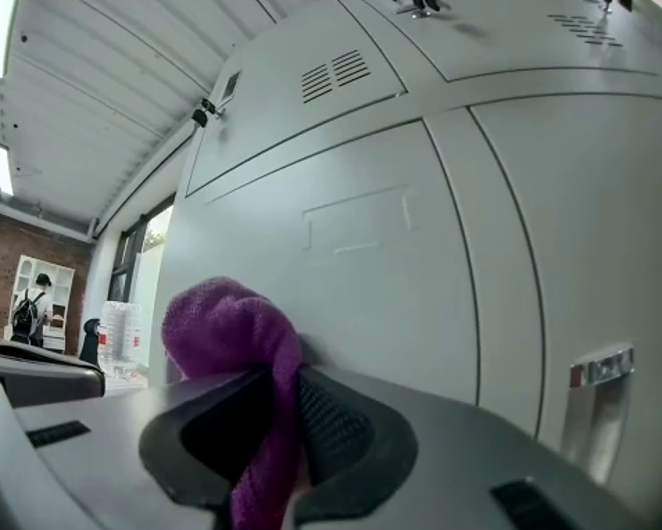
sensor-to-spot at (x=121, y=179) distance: 64.8 inches
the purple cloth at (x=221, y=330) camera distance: 3.1 inches
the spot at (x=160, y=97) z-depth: 40.1 inches
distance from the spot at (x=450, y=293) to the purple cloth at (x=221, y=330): 4.0 inches
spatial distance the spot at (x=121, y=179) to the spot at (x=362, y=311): 123.7 inches
